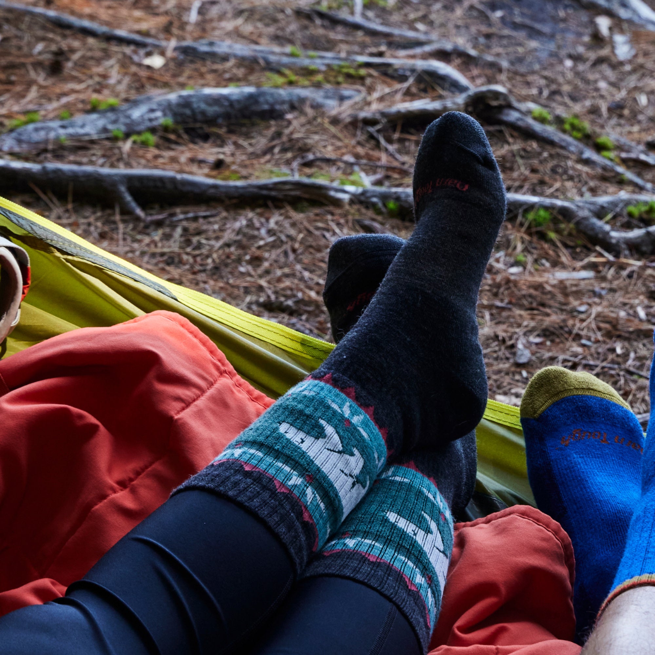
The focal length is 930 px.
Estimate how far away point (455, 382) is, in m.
0.70
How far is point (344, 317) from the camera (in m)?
0.84
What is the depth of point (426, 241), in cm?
75.6
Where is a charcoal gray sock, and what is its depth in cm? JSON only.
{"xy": [429, 300], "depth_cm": 71.0}
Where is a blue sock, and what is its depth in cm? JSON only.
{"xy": [583, 474], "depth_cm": 73.1}
